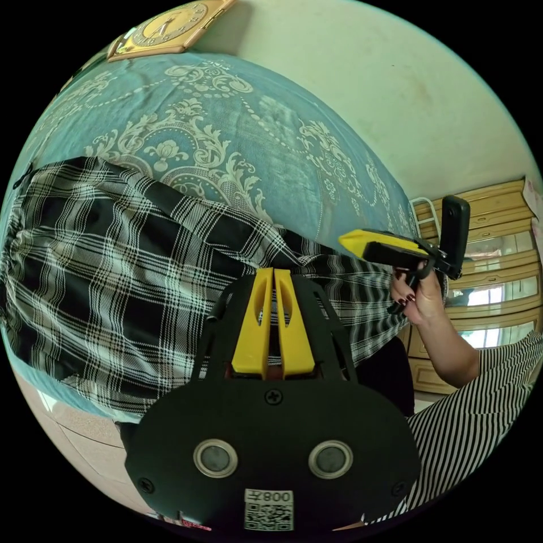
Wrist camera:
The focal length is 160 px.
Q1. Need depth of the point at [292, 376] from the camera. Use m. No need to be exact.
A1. 0.06 m.

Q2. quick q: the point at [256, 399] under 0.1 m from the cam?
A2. Yes.

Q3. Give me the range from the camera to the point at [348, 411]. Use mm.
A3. 38 mm.

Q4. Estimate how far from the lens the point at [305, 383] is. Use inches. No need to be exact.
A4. 2 in.

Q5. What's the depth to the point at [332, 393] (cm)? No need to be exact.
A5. 4 cm.

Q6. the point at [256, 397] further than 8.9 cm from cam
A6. No.

